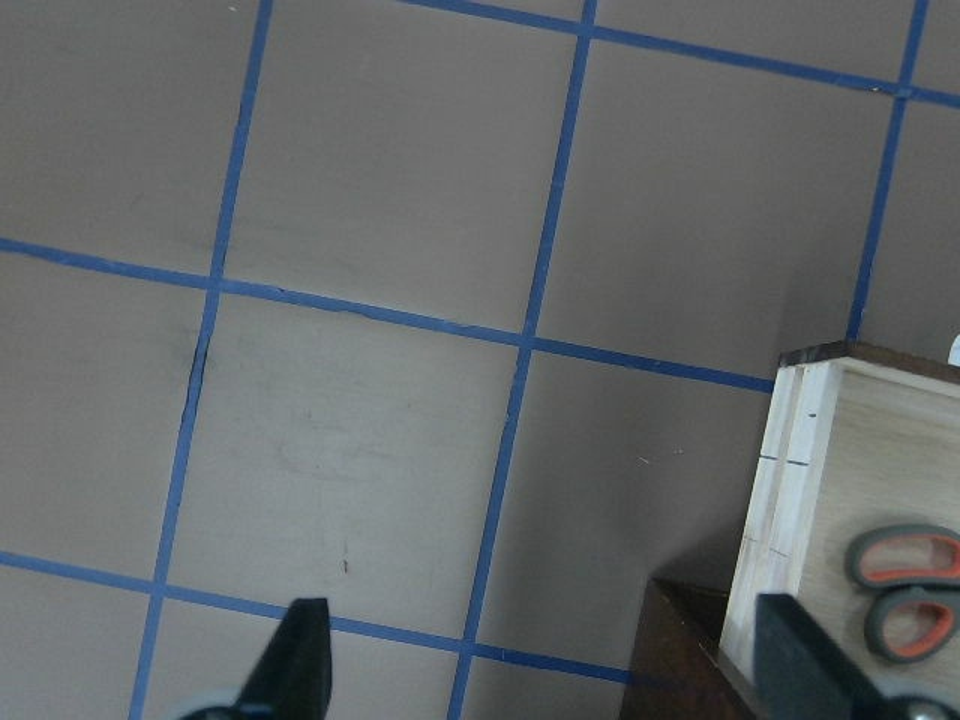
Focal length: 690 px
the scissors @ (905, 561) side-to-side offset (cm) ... 23.5 to the right
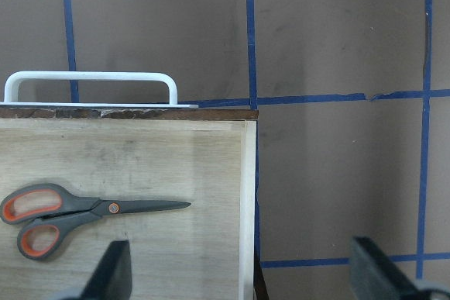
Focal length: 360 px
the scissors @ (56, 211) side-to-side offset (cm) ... 17.5 to the left
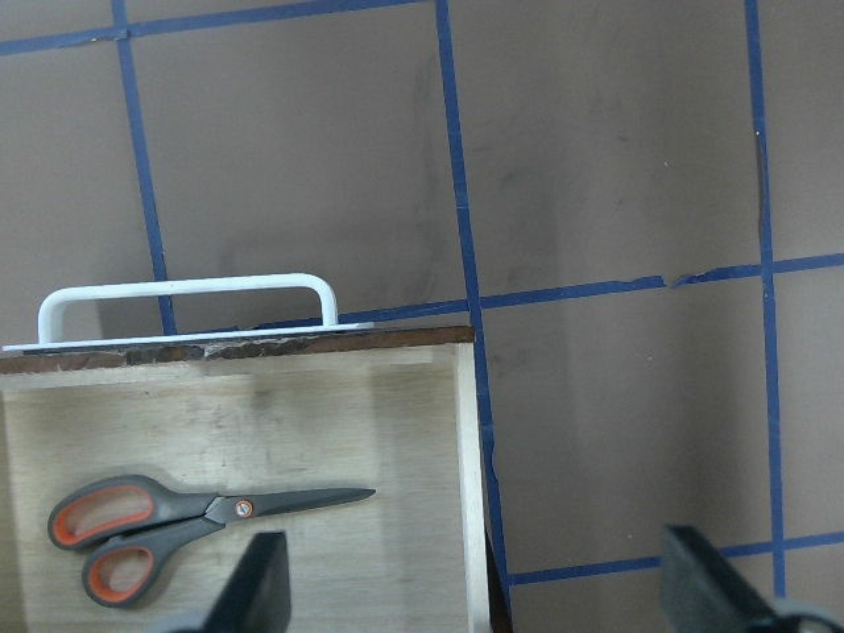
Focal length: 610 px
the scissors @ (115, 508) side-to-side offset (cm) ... 20.4 to the left
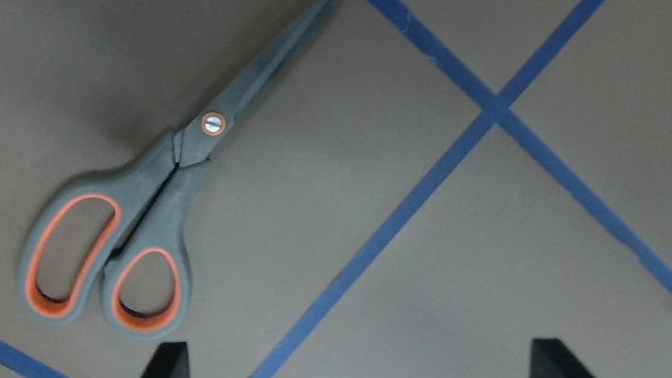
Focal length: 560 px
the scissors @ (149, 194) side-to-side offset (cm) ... 8.5 to the left
